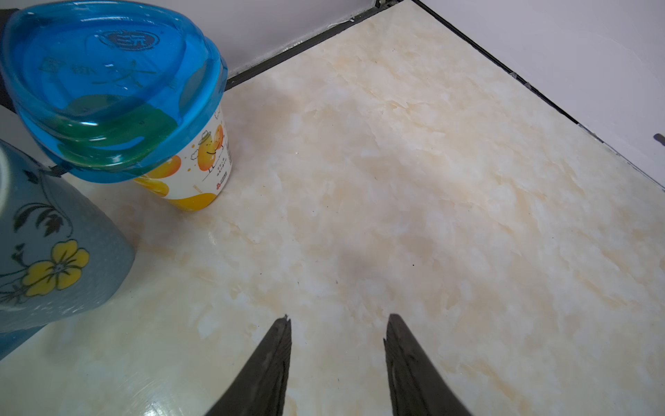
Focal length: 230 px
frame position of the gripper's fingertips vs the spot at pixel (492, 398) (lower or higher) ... higher
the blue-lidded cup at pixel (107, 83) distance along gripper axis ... 5.4 centimetres
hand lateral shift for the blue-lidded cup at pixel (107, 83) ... 10.3 centimetres left
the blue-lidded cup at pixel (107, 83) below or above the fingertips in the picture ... above
